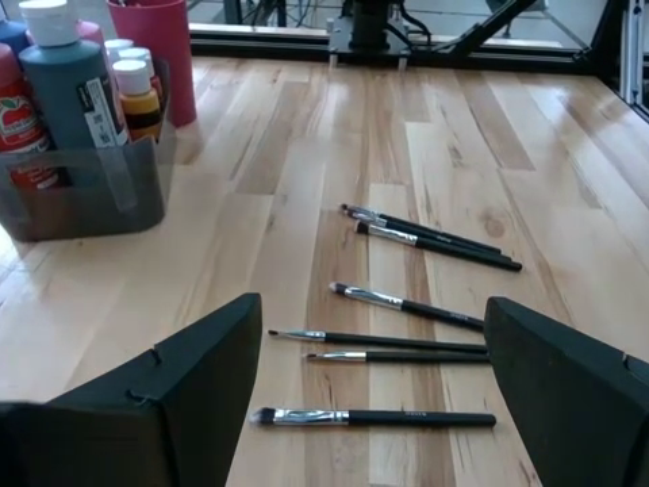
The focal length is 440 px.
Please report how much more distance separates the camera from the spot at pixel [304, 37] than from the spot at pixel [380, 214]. 352 millimetres
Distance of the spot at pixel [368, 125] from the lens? 532 millimetres
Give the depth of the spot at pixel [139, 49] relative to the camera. 403 millimetres
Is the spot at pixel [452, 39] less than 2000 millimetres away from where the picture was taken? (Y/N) Y
